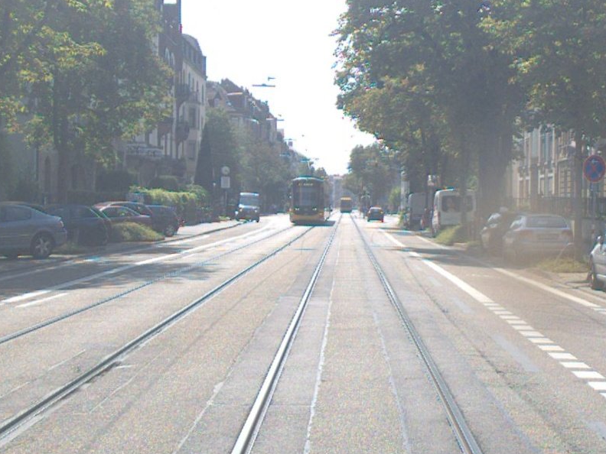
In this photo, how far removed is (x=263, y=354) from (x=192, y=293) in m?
8.42

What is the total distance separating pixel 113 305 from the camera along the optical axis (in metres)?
18.3

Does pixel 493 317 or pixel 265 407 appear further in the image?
pixel 493 317

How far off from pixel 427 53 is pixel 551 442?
43.2 m

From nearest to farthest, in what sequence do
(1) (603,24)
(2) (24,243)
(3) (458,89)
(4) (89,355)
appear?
(4) (89,355) → (1) (603,24) → (2) (24,243) → (3) (458,89)

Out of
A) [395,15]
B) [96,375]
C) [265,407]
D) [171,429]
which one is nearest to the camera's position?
[171,429]

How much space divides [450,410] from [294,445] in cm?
178

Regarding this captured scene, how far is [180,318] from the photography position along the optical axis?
16537 mm

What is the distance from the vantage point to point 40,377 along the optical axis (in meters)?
10.8

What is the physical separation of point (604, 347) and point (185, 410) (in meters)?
6.15

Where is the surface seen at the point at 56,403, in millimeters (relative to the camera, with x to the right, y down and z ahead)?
(-1841, 1260, 9417)

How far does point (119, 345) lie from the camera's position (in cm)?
1311

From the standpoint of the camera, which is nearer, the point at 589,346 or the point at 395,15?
the point at 589,346

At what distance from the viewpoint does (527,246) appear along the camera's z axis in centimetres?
3467

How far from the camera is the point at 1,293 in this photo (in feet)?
70.2

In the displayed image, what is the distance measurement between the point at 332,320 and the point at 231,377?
18.0ft

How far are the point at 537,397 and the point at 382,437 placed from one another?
94.1 inches

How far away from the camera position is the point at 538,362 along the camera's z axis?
12.3 metres

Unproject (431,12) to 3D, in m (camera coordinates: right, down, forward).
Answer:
(4.76, -7.60, 45.54)

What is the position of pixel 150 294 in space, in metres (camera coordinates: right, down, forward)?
(-2.49, 1.05, 20.49)

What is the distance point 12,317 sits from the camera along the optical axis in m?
16.2

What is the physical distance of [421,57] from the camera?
5029 cm
